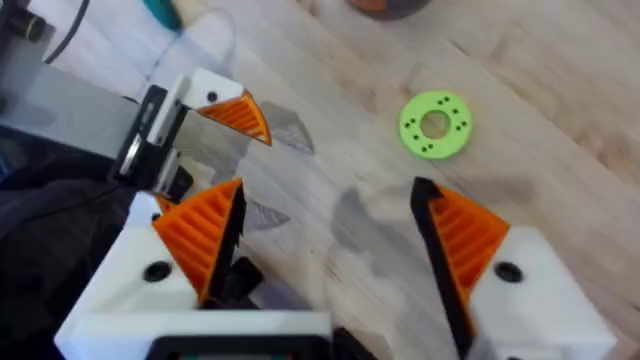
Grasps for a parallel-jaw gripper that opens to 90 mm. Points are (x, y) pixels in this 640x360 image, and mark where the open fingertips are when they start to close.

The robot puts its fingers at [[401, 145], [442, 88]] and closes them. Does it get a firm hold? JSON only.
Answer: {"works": true}

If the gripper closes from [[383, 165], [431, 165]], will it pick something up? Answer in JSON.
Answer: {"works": false, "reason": "slips"}

